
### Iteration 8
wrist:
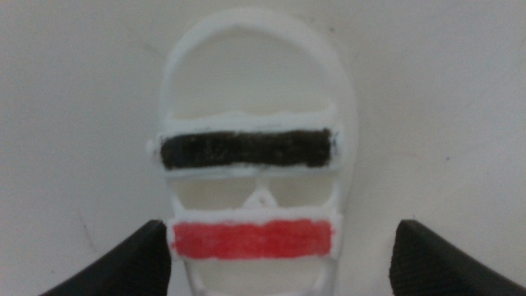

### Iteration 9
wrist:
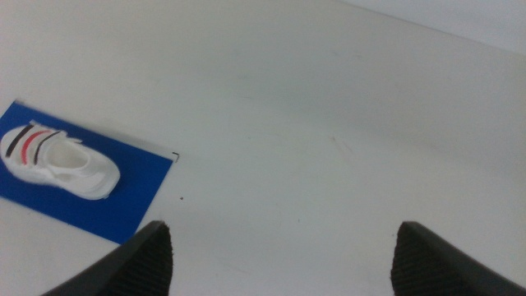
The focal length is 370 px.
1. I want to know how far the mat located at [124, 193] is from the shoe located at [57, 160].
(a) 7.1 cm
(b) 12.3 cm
(a) 7.1 cm
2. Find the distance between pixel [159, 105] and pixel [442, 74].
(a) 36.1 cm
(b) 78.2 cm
(a) 36.1 cm
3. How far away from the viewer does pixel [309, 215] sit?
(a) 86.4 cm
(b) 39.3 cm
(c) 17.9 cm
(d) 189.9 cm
(b) 39.3 cm
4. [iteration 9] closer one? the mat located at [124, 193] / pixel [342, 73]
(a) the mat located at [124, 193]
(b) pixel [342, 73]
(a) the mat located at [124, 193]
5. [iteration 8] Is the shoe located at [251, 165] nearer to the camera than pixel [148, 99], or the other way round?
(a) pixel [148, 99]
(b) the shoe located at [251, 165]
(b) the shoe located at [251, 165]
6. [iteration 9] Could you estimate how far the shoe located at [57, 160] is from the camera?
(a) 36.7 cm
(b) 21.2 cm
(a) 36.7 cm
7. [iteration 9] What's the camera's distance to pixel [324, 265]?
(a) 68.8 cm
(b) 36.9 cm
(b) 36.9 cm
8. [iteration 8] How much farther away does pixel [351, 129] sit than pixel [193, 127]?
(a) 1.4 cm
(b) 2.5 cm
(b) 2.5 cm
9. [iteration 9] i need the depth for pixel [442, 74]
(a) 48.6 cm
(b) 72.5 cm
(a) 48.6 cm
